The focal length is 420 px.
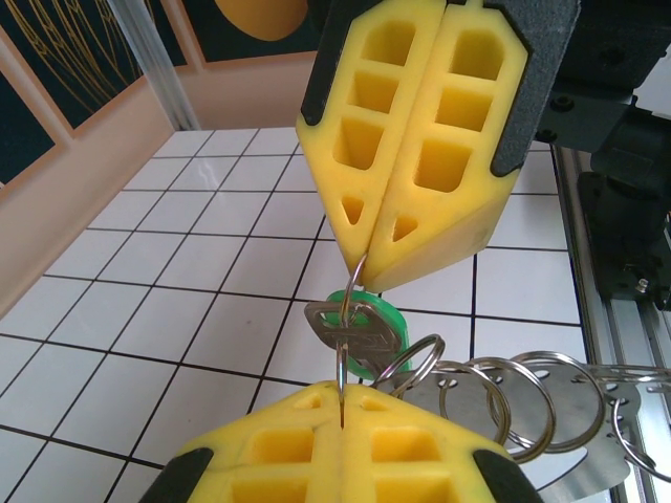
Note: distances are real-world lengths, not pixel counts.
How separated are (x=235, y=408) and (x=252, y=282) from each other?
0.530 feet

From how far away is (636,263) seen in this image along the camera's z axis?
416 mm

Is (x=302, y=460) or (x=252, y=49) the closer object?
(x=302, y=460)

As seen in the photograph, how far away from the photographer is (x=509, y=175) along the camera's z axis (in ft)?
0.281

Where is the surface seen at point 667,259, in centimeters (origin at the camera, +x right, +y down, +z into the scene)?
(33.7, 0.6, 41.4)

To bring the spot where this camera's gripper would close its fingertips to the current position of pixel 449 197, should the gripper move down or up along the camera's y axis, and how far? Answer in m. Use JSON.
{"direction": "up", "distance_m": 0.046}

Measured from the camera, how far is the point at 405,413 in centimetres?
7.6

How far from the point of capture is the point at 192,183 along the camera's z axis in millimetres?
703

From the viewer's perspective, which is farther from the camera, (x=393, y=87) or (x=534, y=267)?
(x=534, y=267)

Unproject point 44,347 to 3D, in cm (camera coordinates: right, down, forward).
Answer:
(-35.5, 11.5, 50.4)

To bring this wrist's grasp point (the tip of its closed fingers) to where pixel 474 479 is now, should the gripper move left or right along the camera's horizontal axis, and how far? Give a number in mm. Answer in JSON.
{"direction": "right", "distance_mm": 18}

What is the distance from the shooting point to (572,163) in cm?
55.1

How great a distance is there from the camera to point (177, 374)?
0.441 meters

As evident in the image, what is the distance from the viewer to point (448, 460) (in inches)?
2.43

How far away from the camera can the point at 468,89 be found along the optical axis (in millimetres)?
87

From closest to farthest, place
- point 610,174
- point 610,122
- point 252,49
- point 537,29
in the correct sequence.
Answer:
point 537,29, point 610,122, point 610,174, point 252,49

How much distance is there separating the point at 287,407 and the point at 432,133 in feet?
0.209

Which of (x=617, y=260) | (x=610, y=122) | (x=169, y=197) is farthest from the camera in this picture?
(x=169, y=197)

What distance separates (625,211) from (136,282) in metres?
0.583

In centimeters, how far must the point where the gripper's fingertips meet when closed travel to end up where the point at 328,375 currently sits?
32.5

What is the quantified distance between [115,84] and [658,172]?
32.36 inches

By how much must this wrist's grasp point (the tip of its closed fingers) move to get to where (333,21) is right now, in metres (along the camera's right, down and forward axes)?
(-0.001, -0.088, 0.002)

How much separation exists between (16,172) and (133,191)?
16.9cm

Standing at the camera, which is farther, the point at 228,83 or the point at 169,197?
the point at 228,83

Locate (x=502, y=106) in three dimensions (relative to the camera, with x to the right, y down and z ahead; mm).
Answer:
(35, -31, 86)

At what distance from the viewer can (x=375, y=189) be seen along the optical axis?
0.300ft

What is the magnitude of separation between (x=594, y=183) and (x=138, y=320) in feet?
1.910
